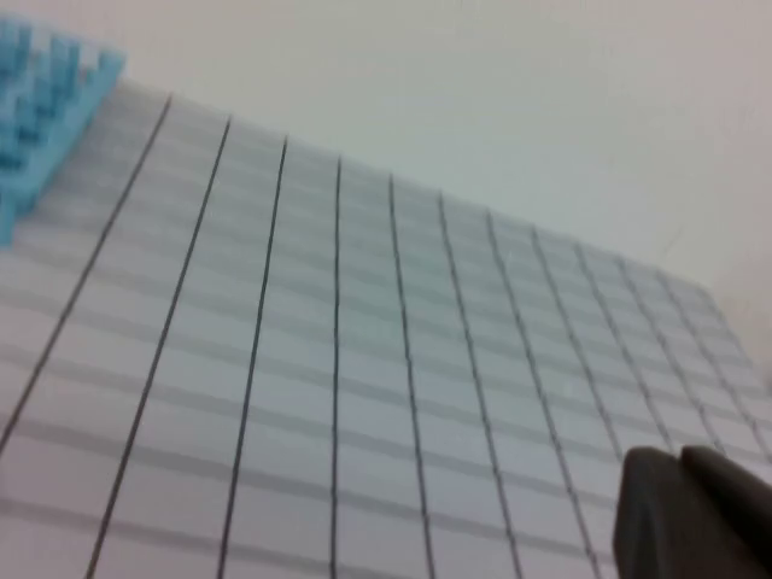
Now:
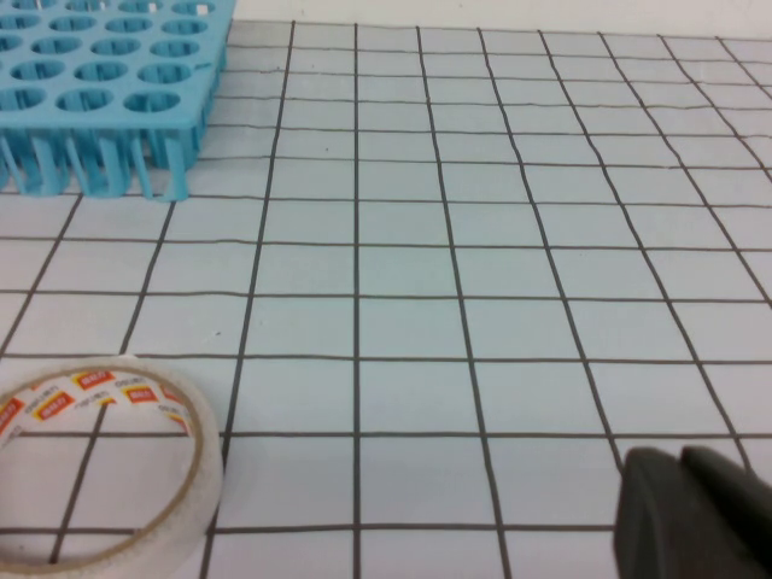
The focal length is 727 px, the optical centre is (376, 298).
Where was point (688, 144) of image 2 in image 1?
[479, 315]
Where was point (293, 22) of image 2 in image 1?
[170, 98]
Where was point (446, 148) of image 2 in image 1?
[277, 265]
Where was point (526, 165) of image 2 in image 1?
[342, 300]
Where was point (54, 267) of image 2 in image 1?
out of view
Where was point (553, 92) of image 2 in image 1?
[385, 235]
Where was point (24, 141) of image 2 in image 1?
out of view
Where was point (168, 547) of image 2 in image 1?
out of view
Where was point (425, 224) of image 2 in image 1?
[235, 335]
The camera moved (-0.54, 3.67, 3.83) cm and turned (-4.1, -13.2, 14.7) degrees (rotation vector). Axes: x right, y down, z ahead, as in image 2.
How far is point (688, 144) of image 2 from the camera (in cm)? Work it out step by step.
Match in image 1: (479, 315)
Lens distortion: small
Without the rotation = (479, 315) rotated by (4.1, 13.2, -14.7) degrees = (652, 212)
Shift in y = 212 - 144 = 68 px
Pixels from centre = 212 - 298 = -86 px
Depth = (focal length * move down - pixels from centre * move ahead) / shift = (727 * 3.67 - (-86) * 3.83) / 68 = (2668.09 - (-329.38)) / 68 = 2997.47 / 68 = 44.1 cm
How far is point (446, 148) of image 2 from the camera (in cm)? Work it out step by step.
Match in image 1: (277, 265)
Lens distortion: small
Without the rotation = (277, 265) rotated by (4.1, 13.2, -14.7) degrees = (432, 218)
Shift in y = 218 - 148 = 70 px
Pixels from centre = 218 - 298 = -80 px
Depth = (focal length * move down - pixels from centre * move ahead) / shift = (727 * 3.67 - (-80) * 3.83) / 70 = (2668.09 - (-306.4)) / 70 = 2974.49 / 70 = 42.5 cm
